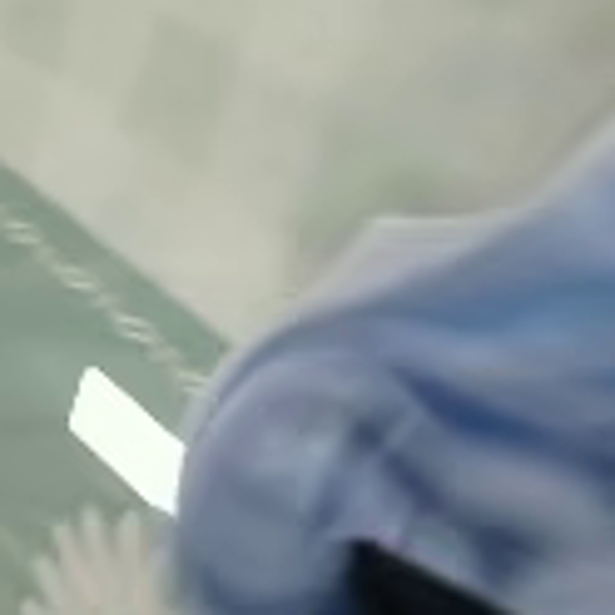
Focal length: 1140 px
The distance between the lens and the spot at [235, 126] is 34 cm.
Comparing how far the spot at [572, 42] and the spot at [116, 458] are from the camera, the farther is the spot at [116, 458].
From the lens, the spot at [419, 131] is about 30 cm away.
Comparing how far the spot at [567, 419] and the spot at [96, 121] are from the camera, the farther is the spot at [96, 121].
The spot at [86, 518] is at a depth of 40 cm.
